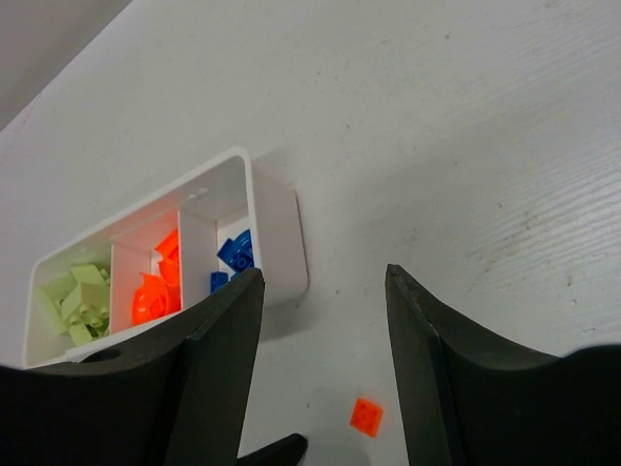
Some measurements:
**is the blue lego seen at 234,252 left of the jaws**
yes

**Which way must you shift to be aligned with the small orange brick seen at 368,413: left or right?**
right

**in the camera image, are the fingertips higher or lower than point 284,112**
lower

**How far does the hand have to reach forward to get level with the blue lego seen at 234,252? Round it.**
9 centimetres

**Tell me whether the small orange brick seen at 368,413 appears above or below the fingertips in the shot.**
below

